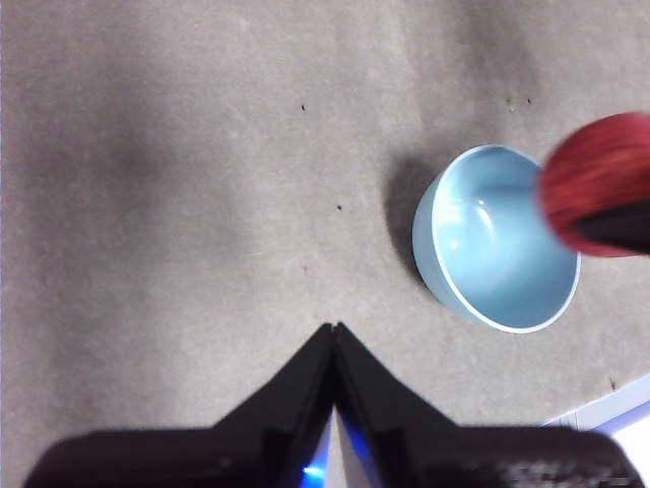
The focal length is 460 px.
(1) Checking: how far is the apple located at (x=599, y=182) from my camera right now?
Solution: 216 millimeters
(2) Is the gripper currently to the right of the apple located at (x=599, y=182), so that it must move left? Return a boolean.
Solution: false
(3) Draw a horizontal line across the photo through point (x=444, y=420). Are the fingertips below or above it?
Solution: above
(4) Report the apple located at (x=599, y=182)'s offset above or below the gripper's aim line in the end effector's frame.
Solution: 23 millimeters up
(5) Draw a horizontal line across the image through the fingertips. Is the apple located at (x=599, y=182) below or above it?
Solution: above
